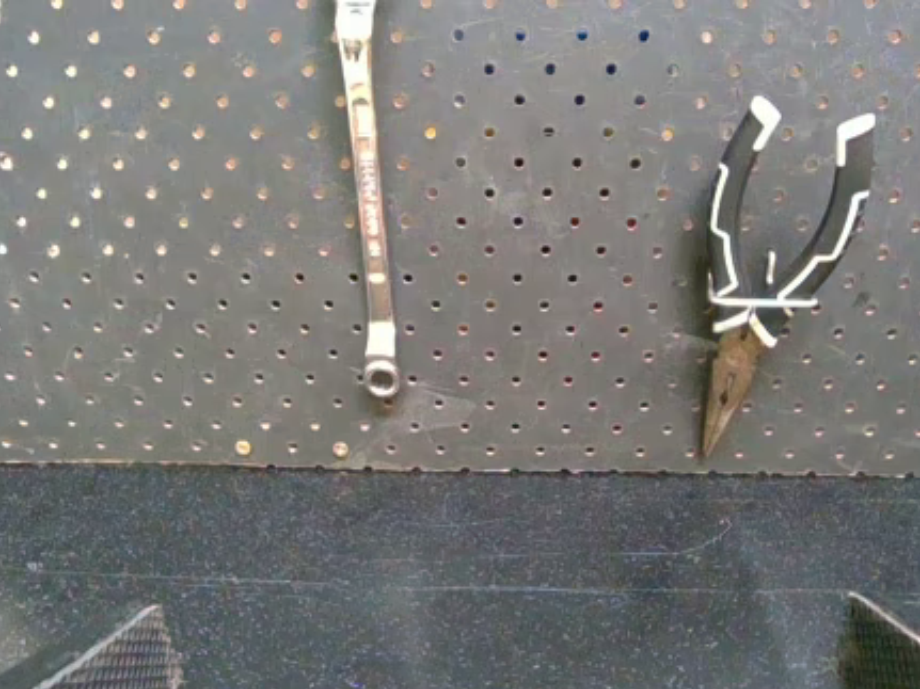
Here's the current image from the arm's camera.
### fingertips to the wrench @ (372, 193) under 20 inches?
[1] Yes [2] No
[1]

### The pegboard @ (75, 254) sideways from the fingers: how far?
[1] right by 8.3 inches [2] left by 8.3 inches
[2]

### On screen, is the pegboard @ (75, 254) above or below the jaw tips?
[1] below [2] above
[2]

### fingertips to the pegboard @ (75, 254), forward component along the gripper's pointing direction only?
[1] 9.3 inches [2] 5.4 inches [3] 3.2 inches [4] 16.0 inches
[1]

